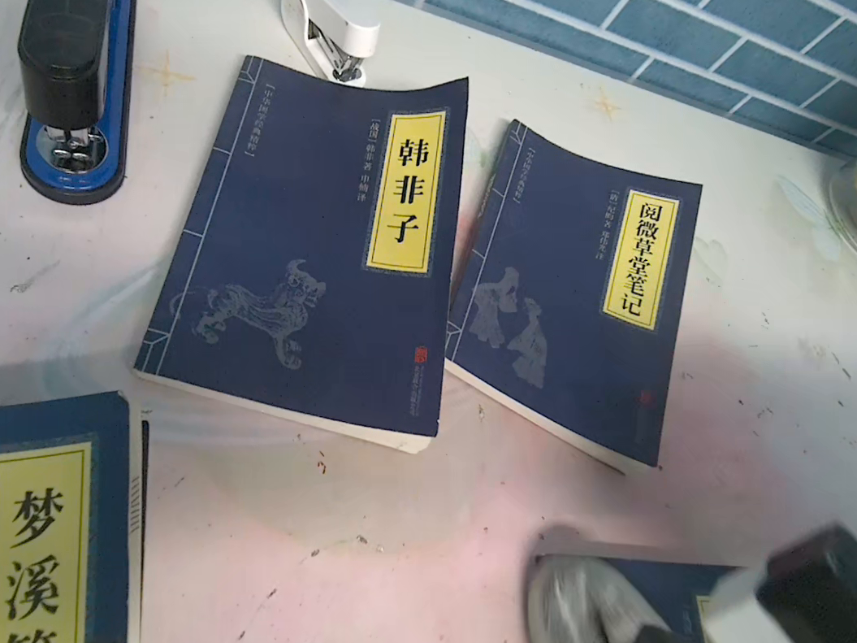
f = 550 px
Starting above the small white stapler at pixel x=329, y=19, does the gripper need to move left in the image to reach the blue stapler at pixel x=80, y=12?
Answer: yes
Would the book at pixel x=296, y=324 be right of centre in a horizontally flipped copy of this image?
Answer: yes
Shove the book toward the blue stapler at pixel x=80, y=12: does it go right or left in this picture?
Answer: left
